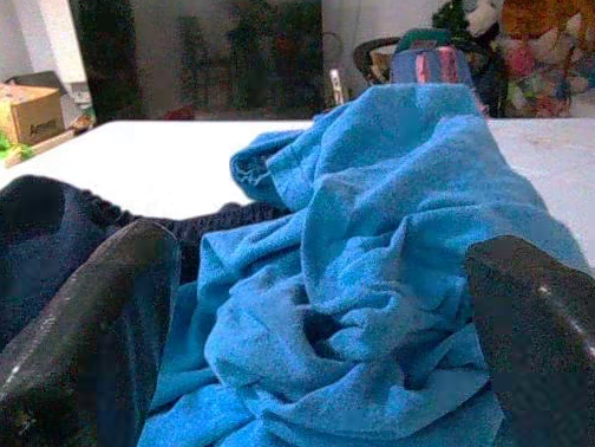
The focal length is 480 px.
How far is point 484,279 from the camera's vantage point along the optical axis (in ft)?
0.301

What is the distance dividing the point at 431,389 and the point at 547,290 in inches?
2.90

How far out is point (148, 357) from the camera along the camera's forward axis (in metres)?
0.078

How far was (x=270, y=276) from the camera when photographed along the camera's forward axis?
0.163 metres

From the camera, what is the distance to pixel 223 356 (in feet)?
0.471

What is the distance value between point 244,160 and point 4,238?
128 mm

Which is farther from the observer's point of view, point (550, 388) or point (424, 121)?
point (424, 121)

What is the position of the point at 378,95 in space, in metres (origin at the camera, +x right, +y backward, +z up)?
(0.040, -0.241, 0.064)

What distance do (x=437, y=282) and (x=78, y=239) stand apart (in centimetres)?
14.6

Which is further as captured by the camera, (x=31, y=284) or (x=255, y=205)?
(x=255, y=205)

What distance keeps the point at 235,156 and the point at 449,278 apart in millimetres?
155

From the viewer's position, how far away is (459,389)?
140 mm

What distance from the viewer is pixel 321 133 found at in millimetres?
240

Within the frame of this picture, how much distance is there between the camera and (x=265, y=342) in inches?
5.52

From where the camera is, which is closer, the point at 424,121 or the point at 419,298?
the point at 419,298

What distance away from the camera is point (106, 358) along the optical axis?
0.064 meters

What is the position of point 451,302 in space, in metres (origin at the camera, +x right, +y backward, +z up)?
(0.048, -0.151, -0.025)

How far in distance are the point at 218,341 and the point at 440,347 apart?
68 millimetres

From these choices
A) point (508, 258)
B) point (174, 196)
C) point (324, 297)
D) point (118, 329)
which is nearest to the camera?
point (118, 329)

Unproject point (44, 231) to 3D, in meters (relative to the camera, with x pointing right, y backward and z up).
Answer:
(-0.108, -0.201, -0.003)

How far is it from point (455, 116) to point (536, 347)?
166 mm

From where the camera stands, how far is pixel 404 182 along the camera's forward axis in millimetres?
171

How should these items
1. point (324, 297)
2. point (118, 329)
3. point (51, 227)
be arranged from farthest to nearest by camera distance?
1. point (51, 227)
2. point (324, 297)
3. point (118, 329)
